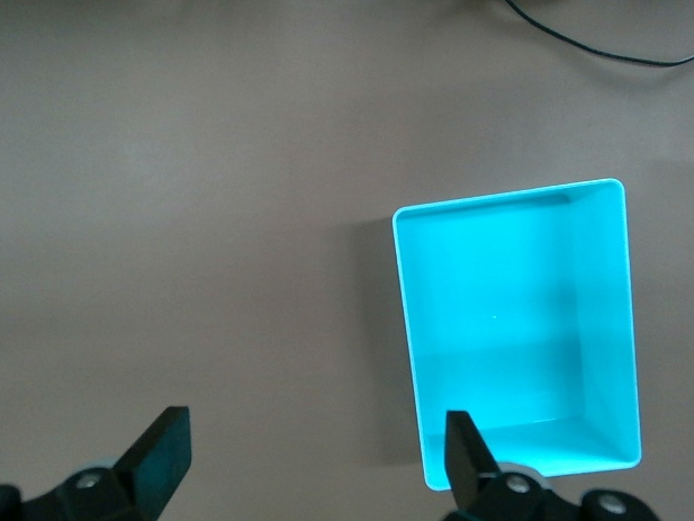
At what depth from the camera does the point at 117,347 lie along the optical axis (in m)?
0.584

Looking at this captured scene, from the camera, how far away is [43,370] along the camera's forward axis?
59.0 centimetres

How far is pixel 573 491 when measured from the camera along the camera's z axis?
1.937 feet

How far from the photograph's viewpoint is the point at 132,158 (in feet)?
1.823

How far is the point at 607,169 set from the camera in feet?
1.777

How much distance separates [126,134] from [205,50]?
0.480 ft

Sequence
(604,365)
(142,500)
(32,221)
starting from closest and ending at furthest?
(142,500), (604,365), (32,221)

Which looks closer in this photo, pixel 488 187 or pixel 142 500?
pixel 142 500

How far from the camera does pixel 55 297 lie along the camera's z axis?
1.897 feet

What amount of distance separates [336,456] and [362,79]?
0.496 metres

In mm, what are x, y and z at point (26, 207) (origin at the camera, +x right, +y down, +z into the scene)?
(-419, -69, 566)

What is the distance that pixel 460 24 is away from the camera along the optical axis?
0.527 m

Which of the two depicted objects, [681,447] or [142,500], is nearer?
[142,500]

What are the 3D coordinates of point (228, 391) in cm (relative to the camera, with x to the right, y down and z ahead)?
(-15.9, 17.6, 58.6)

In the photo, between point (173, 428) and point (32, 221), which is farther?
point (32, 221)

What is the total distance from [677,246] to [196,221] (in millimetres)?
620

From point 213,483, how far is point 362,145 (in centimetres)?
50.1

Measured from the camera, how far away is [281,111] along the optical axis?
1.785 ft

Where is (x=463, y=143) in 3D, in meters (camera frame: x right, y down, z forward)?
(0.146, -0.147, 0.543)

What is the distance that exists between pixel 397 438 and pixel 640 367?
336mm

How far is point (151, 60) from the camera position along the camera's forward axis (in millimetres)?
542

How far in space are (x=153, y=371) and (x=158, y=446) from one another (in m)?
0.514

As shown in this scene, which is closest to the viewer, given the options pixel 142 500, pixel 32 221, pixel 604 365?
pixel 142 500
